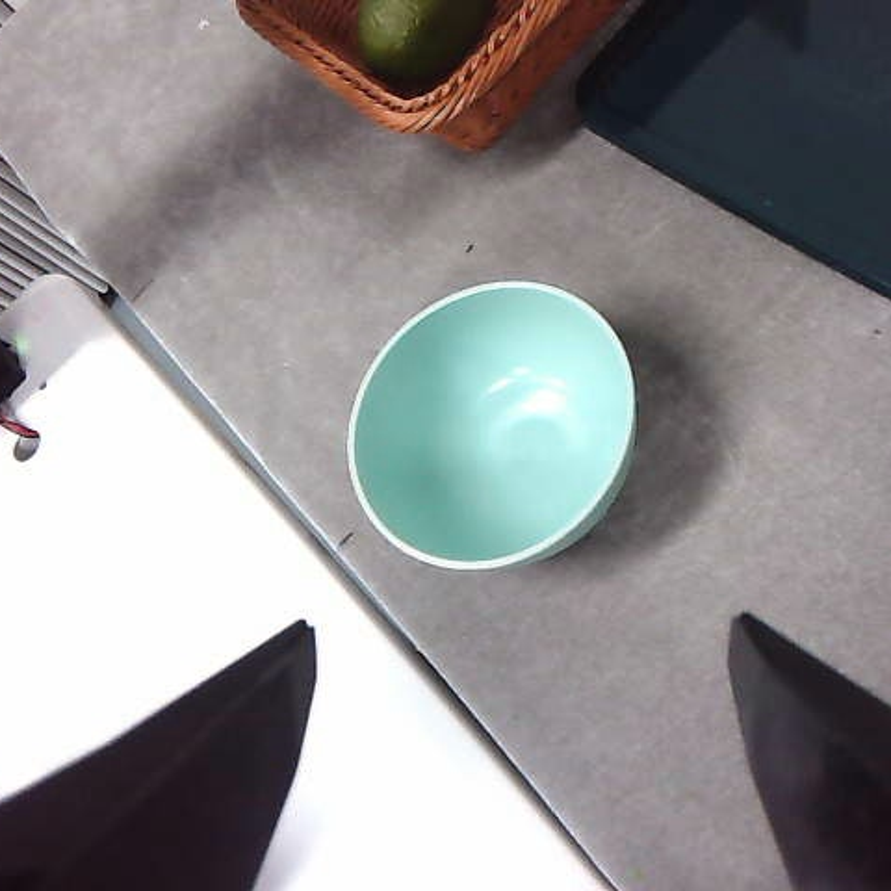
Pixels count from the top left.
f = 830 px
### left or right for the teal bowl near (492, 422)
Left

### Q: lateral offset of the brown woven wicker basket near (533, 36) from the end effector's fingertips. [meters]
0.005 meters right

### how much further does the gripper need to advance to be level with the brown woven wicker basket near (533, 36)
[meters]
0.316 meters

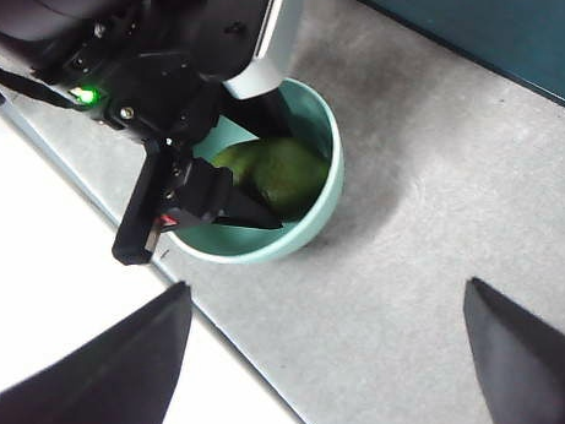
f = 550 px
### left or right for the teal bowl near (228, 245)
Left

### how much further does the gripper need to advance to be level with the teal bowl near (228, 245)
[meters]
0.180 meters

